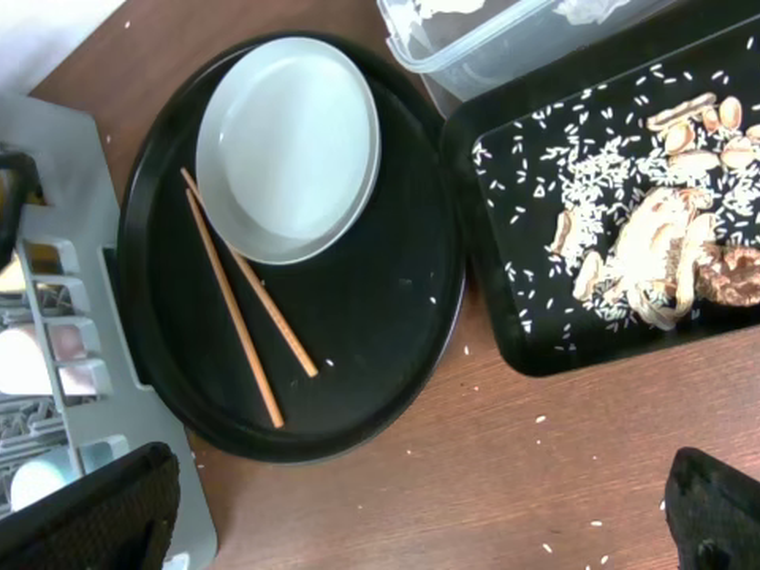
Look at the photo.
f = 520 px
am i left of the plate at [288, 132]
Nope

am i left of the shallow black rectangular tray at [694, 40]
Yep

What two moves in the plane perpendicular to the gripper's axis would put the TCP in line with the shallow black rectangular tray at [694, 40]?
171 millimeters to the right, 78 millimeters up

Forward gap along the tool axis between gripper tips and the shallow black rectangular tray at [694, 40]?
285 millimeters

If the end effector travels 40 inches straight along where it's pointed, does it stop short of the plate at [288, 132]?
Nope

